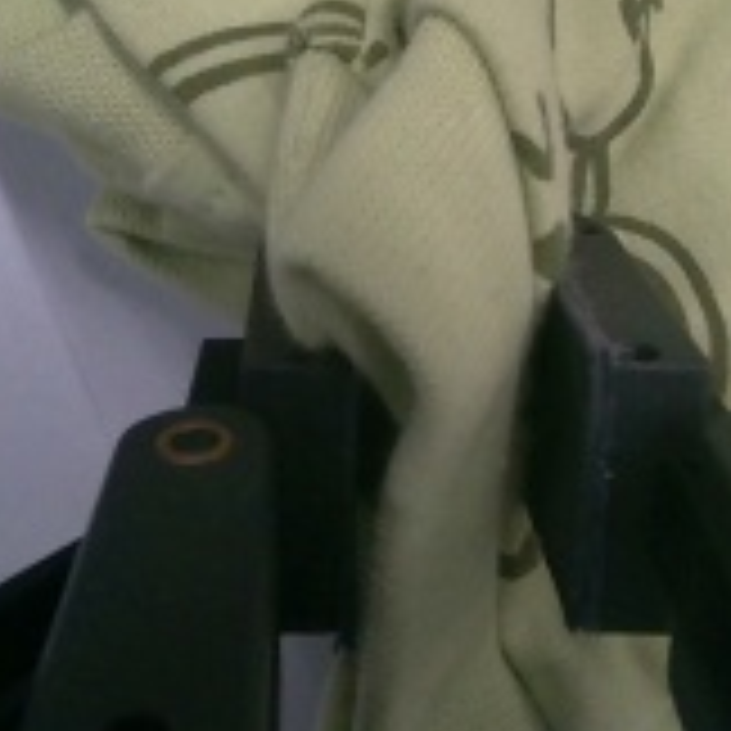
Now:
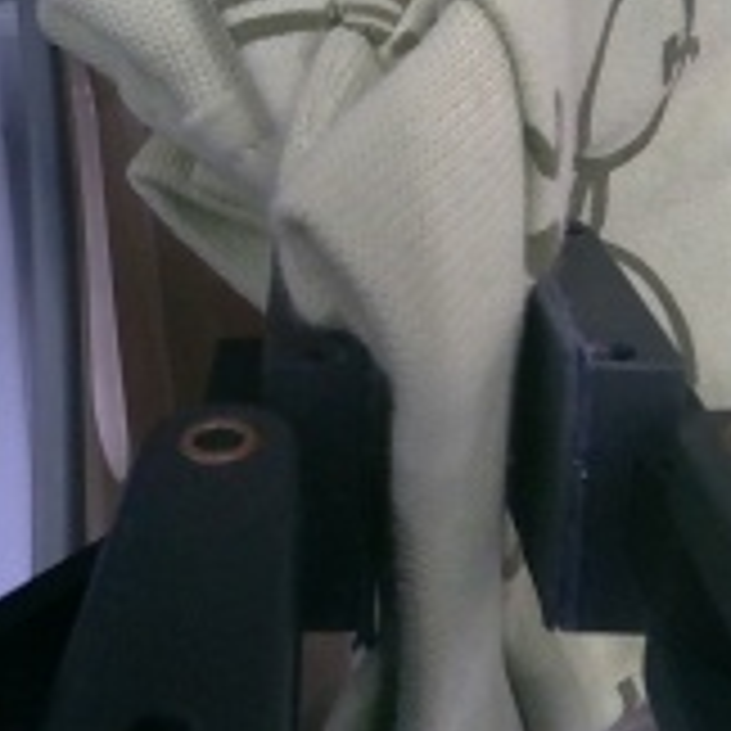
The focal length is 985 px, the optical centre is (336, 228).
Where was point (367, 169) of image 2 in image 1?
moved
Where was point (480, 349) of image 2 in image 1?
moved
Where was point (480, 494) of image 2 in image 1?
moved
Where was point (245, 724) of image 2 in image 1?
on the gripper
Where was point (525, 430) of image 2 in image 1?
on the gripper
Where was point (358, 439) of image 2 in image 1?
on the gripper
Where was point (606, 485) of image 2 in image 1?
on the gripper
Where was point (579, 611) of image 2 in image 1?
on the gripper
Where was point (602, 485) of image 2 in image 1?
on the gripper
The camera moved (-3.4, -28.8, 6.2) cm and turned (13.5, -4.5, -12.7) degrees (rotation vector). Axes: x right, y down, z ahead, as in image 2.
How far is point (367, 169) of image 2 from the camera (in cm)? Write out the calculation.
Match in image 1: it moved, so can't triangulate
Depth ~ 8.1 cm
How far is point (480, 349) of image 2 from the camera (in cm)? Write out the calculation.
Match in image 1: it moved, so can't triangulate
Depth ~ 8.3 cm
